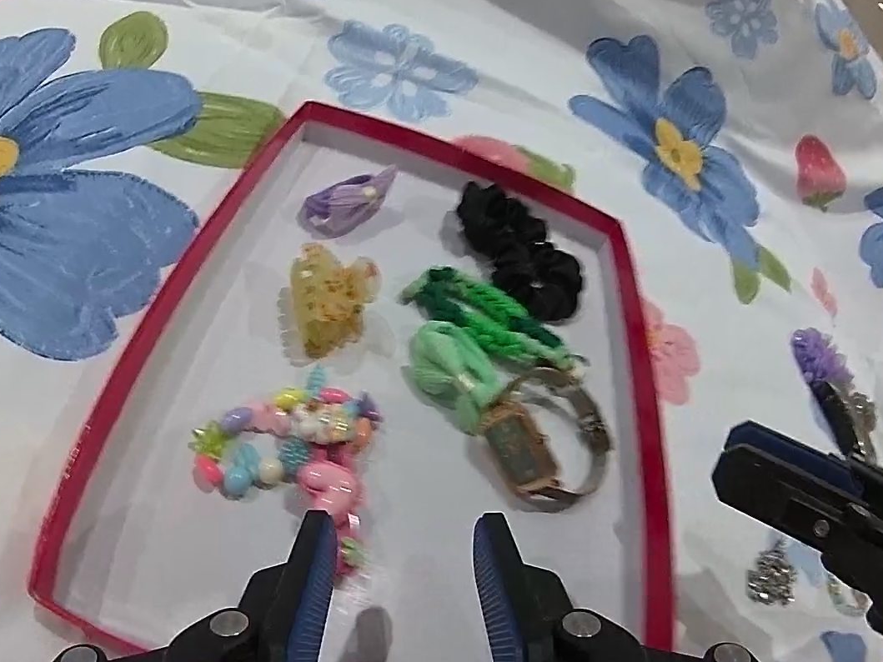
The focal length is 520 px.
Prompt: To give the black scrunchie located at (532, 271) more sideways clearance from the lilac clip, which way should the black scrunchie be slid in the image, left or right?
Response: right

Prompt: If this photo were flipped top to bottom, would the lilac clip appear to the left or right of the black scrunchie?
Response: left

Prompt: If an object at the centre and the red-rimmed tray located at (137, 554) were listed from right to left, would the red-rimmed tray located at (137, 554) be listed after or before the centre object?
Response: after

